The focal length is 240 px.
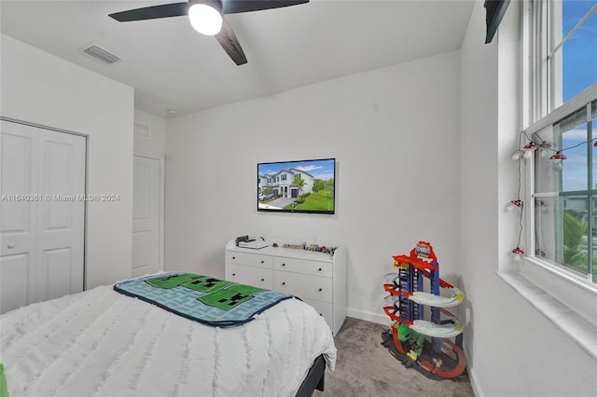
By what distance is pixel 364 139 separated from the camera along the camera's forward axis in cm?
256

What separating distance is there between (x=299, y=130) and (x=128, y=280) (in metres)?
2.24

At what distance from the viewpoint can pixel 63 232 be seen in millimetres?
2393

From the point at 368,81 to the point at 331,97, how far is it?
1.38 ft

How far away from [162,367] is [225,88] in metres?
2.89

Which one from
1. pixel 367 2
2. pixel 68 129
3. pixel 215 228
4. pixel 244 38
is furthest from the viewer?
pixel 215 228

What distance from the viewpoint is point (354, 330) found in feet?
7.64

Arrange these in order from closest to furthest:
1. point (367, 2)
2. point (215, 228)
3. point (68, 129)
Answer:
point (367, 2)
point (68, 129)
point (215, 228)

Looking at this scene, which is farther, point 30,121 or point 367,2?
point 30,121

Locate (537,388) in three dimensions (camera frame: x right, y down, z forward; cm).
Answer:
(84, 66, 84)

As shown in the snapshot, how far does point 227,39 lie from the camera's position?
1.60 meters

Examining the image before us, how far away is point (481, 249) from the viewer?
151 cm

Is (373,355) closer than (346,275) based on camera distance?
Yes

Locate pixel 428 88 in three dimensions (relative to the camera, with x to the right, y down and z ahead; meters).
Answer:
(1.25, -1.05, 2.29)

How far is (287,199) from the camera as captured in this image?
9.70 feet

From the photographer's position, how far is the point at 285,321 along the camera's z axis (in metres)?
1.29

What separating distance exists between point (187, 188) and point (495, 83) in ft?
12.4

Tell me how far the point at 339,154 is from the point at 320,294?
1486 mm

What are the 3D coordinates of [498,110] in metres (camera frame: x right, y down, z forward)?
(1.04, -0.46, 1.24)

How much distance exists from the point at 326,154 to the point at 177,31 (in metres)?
1.76

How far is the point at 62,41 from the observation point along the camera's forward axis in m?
2.09

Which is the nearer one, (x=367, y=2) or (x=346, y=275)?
(x=367, y=2)

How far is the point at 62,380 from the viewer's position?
852 mm
